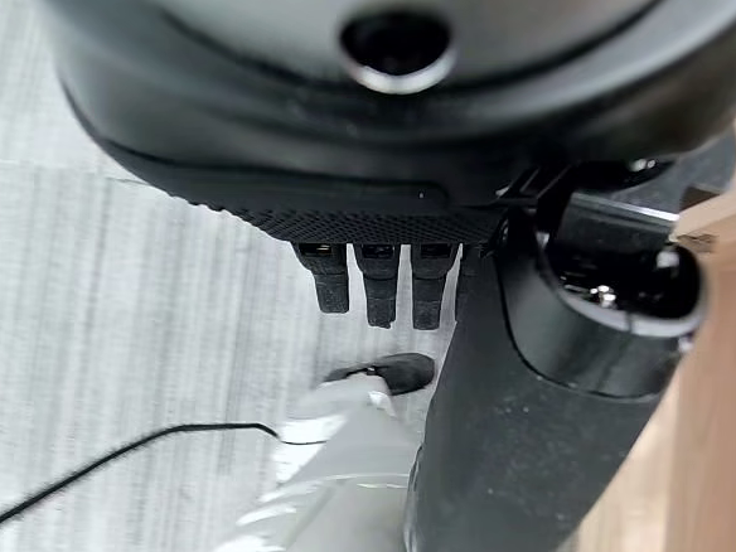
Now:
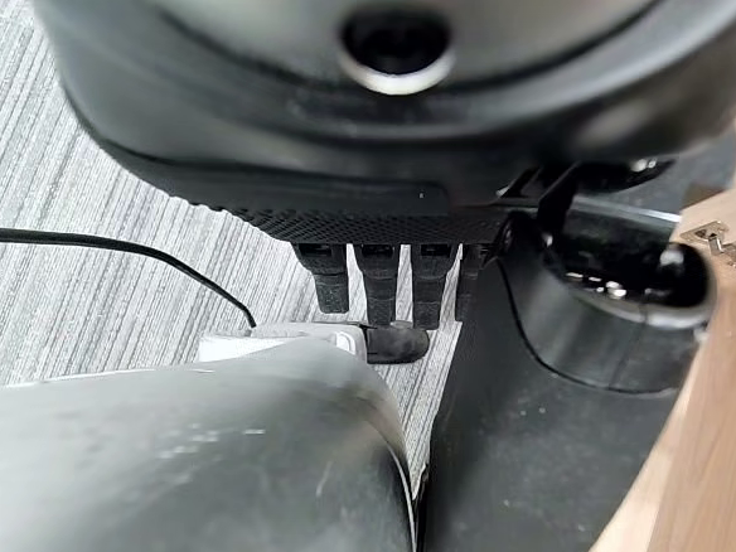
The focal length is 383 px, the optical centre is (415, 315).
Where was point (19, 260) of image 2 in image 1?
[76, 368]
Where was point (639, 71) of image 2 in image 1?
on the gripper
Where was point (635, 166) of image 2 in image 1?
on the gripper
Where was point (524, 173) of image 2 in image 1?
on the gripper
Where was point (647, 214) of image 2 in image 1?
on the gripper
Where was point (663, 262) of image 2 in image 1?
on the gripper
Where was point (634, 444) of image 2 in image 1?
on the gripper
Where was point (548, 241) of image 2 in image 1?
on the gripper
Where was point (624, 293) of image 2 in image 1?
on the gripper
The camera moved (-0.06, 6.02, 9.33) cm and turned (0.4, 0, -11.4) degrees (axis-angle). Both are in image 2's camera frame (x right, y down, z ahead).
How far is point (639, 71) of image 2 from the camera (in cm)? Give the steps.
In image 1: it moves with the camera, so can't triangulate
Depth ≈ 4.2 cm
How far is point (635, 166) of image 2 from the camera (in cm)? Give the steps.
In image 1: it moves with the camera, so can't triangulate
Depth ≈ 5.3 cm
